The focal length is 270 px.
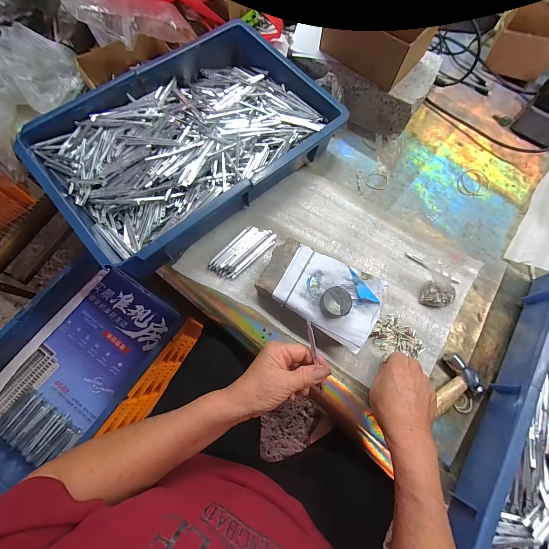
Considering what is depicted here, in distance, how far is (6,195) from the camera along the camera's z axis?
85.7 cm

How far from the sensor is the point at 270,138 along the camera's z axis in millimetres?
440

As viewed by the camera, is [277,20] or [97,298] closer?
[277,20]

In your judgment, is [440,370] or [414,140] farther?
[414,140]

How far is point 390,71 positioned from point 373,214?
213 mm

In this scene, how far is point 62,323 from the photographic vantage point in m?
0.616

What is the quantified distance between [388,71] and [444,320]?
0.389 m

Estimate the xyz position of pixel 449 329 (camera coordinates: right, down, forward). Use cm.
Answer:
(25.9, 8.2, 40.0)

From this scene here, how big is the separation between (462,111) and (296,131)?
14.03 inches

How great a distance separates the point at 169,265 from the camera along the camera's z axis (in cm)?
40.9

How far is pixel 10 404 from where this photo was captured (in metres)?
0.552

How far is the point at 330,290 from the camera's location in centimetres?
35.2

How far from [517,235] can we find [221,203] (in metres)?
0.477

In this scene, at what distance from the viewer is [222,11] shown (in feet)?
1.718

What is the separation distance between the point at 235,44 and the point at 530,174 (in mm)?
586

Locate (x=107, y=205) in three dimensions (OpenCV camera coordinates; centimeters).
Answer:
(-24.5, -10.1, 39.6)

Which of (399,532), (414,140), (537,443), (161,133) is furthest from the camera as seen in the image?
(414,140)

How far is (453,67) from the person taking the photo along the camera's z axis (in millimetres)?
560

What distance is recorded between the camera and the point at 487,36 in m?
0.593

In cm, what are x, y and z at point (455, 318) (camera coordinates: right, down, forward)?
(27.2, 6.6, 40.6)

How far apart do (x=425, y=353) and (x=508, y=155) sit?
416 millimetres

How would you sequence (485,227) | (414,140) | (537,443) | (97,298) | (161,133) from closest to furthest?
1. (537,443)
2. (161,133)
3. (485,227)
4. (414,140)
5. (97,298)

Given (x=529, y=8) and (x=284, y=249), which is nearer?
(x=284, y=249)
